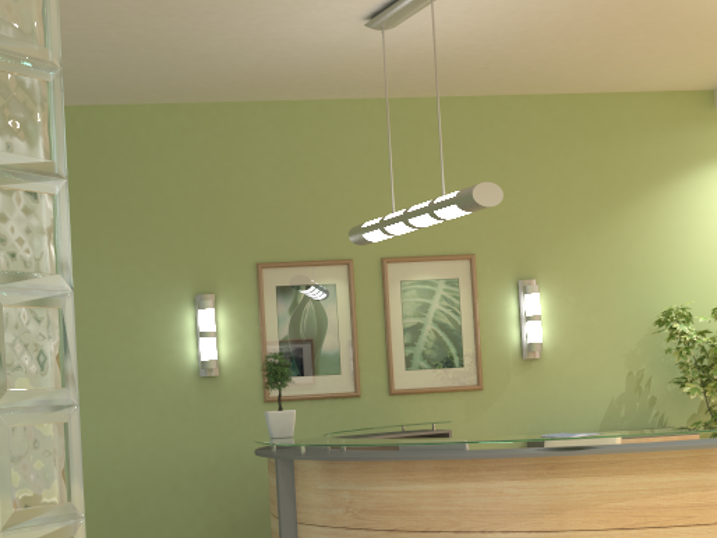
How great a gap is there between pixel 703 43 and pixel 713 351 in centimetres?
215

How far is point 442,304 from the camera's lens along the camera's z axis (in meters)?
9.06

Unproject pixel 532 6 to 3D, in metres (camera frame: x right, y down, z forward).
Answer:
(0.98, -1.48, 7.16)

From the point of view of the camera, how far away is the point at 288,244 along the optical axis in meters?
8.91

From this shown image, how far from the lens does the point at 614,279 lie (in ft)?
30.5

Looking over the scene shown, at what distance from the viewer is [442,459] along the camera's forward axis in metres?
5.47

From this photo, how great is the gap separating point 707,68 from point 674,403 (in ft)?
8.00

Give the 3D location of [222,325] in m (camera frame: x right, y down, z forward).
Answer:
(-0.97, 0.40, 8.77)

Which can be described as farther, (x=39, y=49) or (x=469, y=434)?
(x=469, y=434)

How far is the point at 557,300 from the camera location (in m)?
9.21

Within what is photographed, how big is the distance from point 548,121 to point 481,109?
1.69ft

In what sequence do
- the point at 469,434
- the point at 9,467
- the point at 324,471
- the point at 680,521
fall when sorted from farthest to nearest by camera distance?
the point at 469,434 → the point at 324,471 → the point at 680,521 → the point at 9,467

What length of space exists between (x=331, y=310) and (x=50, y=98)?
22.2ft

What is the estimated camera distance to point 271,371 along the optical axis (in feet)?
23.1

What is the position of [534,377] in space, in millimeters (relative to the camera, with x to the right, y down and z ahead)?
(1297, 798, 9124)

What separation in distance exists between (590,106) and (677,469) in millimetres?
4599

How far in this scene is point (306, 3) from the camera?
22.4 feet

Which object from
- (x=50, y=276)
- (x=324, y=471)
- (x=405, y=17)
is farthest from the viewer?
(x=405, y=17)

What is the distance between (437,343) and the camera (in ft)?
29.6

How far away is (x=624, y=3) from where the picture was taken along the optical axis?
285 inches

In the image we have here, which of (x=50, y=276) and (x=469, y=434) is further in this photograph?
(x=469, y=434)

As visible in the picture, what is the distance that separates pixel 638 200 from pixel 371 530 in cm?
452

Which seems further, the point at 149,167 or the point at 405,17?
the point at 149,167
